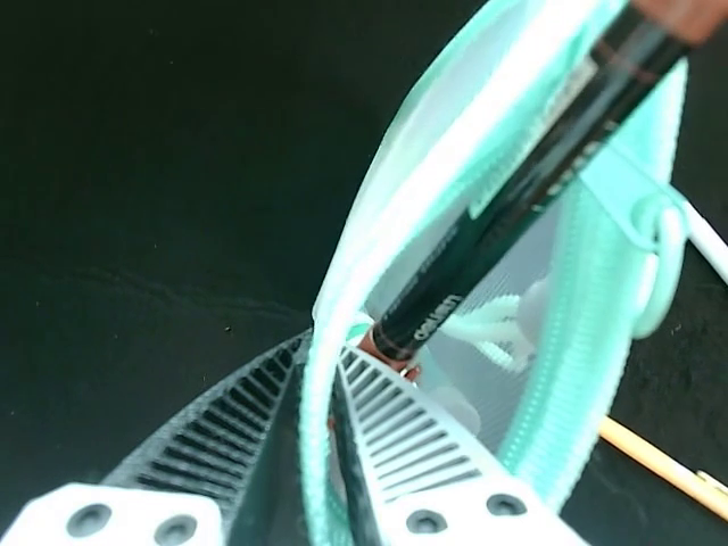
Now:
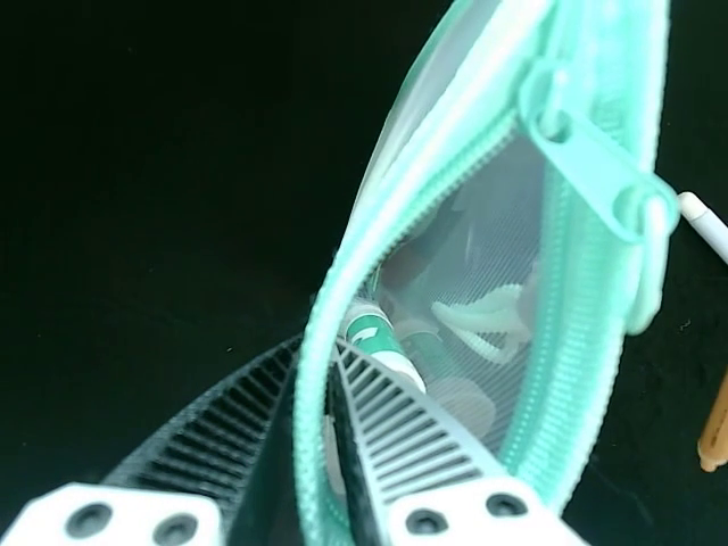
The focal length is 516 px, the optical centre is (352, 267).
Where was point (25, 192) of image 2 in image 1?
[71, 211]
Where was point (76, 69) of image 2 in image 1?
[127, 117]
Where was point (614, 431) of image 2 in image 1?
hidden
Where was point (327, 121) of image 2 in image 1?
[325, 166]
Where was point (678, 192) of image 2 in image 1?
hidden
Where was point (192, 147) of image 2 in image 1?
[215, 181]
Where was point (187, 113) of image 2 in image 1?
[213, 154]
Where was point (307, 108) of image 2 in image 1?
[310, 155]
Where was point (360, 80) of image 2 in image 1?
[353, 136]
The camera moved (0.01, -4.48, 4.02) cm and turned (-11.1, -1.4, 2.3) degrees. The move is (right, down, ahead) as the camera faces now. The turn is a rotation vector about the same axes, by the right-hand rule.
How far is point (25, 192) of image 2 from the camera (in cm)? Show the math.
Same point in image 1: (71, 211)
Lens distortion: small
Corrected for the turn = (71, 211) rotated by (11.1, 1.4, -2.3) degrees = (73, 119)
Parallax in y = 119 − 192 = -73 px
Pixels from centre = 119 − 267 = -148 px
Depth = (focal length × move down − pixels from centre × move ahead) / parallax = (516 × (-4.48) − (-148) × 4.02) / (-73) = (-2311.68 − (-594.96)) / (-73) = -1716.72 / (-73) = 23.5 cm
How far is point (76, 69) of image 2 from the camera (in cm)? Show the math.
Same point in image 1: (127, 117)
Lens distortion: small
Corrected for the turn = (127, 117) rotated by (11.1, 1.4, -2.3) degrees = (117, 13)
Parallax in y = 13 − 69 = -56 px
Pixels from centre = 13 − 267 = -254 px
Depth = (focal length × move down − pixels from centre × move ahead) / parallax = (516 × (-4.48) − (-254) × 4.02) / (-56) = (-2311.68 − (-1021.08)) / (-56) = -1290.6 / (-56) = 23.0 cm
